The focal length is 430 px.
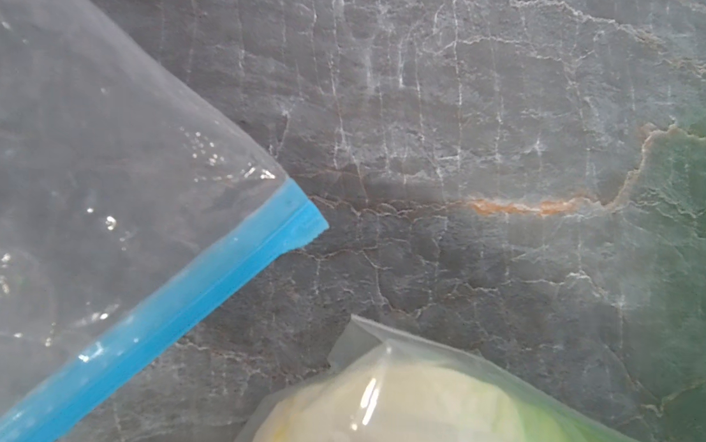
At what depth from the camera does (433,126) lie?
18.1cm

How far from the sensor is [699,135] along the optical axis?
9.17 inches

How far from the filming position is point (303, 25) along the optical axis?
165mm

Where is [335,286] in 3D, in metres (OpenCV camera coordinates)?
(-0.007, 0.024, 0.160)

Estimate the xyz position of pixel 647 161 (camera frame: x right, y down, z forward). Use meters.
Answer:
(0.139, -0.025, 0.219)

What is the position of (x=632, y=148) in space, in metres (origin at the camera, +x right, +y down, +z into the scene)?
(0.130, -0.031, 0.217)

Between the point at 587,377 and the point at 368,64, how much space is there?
15.9cm

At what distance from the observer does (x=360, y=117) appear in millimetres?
170

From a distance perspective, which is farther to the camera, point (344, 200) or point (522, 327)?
point (522, 327)

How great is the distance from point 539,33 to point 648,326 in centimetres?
13.6

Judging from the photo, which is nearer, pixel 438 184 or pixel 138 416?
pixel 138 416

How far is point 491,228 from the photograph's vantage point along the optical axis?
0.186 m

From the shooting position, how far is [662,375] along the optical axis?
8.34 inches

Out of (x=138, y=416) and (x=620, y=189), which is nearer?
(x=138, y=416)

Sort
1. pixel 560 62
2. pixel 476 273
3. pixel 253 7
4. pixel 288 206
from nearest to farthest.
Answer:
pixel 288 206
pixel 253 7
pixel 476 273
pixel 560 62

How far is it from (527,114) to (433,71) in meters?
0.047

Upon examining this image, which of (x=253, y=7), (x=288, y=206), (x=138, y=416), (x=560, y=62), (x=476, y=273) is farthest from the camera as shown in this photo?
(x=560, y=62)

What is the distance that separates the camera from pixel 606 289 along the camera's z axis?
0.671ft

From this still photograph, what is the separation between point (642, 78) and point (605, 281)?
9.4 centimetres

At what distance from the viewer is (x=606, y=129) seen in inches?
8.35

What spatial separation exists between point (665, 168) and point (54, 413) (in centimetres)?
26.4

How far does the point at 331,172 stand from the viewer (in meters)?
0.164

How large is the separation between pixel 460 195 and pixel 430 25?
0.066 metres
